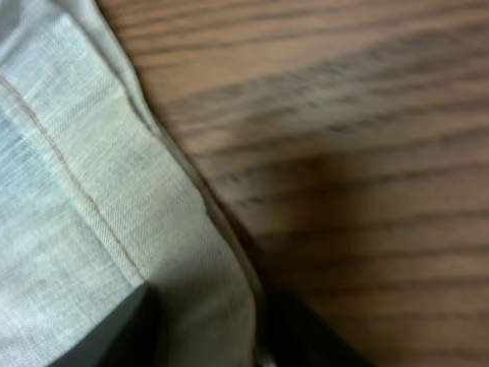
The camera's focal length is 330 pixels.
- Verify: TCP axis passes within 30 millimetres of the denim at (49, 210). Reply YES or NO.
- NO
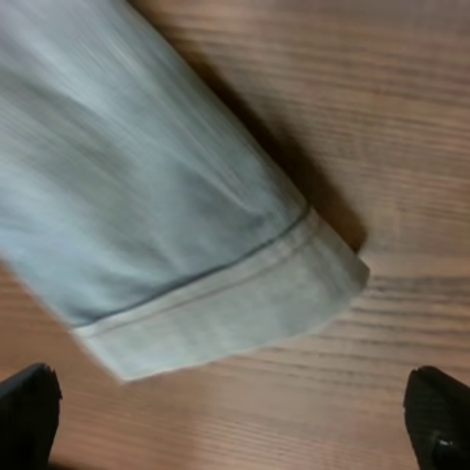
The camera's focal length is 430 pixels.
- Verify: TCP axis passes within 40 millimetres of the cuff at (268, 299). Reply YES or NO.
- YES
